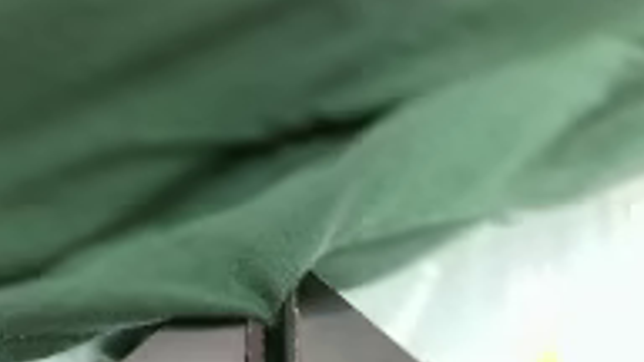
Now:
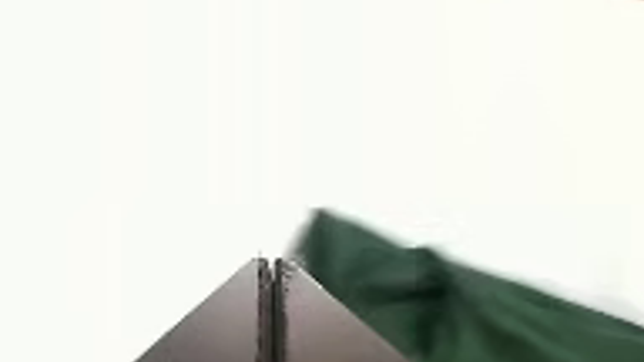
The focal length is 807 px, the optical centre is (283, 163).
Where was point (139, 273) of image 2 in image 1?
out of view
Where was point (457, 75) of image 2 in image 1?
out of view
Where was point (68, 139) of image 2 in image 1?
out of view
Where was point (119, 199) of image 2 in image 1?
out of view
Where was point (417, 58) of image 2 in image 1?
out of view
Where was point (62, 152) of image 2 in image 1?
out of view
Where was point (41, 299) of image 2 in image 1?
out of view
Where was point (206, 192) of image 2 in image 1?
out of view
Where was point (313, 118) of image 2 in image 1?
out of view
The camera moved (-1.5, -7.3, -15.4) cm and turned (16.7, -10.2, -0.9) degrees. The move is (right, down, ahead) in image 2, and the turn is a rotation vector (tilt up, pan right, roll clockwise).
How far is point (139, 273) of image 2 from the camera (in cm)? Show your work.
Same point in image 1: out of view, so can't triangulate
Estimated depth ≈ 43.3 cm
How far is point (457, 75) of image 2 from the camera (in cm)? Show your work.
Same point in image 1: out of view, so can't triangulate
Estimated depth ≈ 57.4 cm
